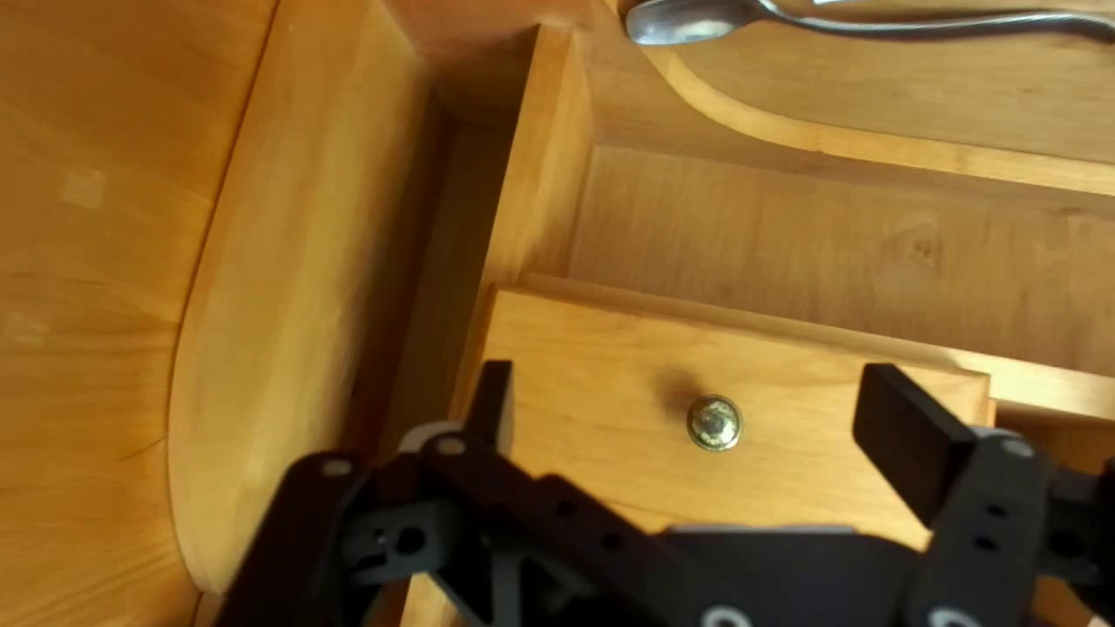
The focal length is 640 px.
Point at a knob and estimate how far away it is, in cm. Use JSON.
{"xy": [714, 424], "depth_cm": 23.9}
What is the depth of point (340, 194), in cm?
32.2
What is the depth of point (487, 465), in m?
0.110
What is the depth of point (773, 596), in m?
0.084
